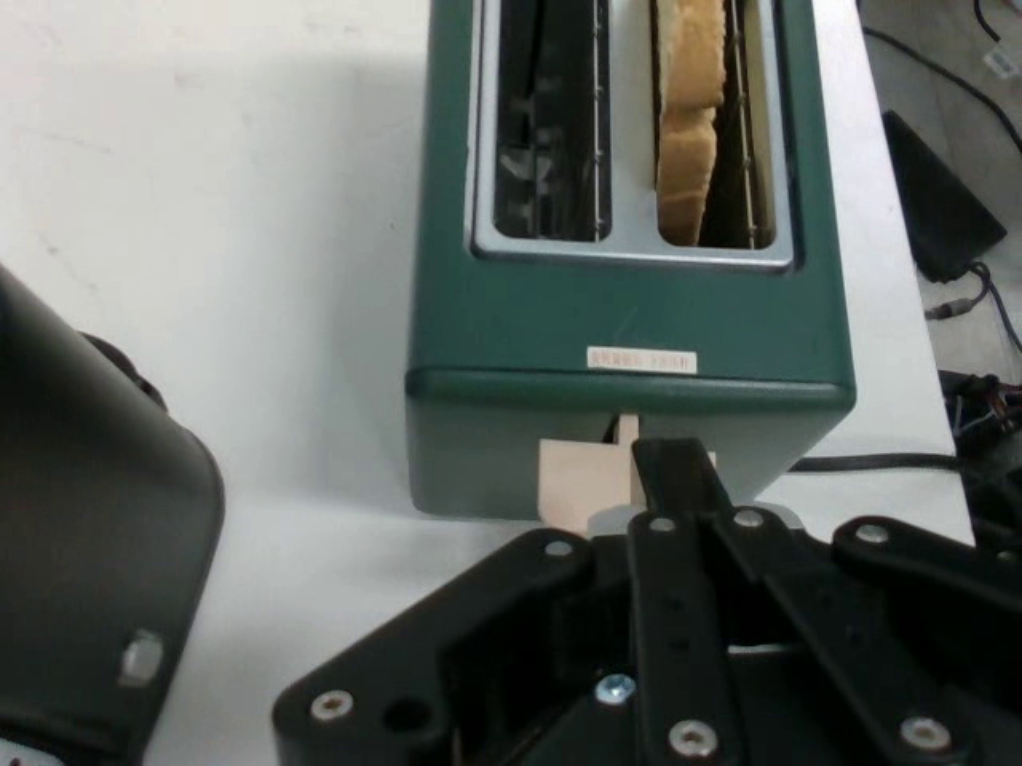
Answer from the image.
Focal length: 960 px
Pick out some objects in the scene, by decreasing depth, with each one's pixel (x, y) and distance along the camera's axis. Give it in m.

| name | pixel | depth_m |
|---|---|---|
| green toaster | [550, 302] | 0.269 |
| bread slice | [690, 32] | 0.246 |

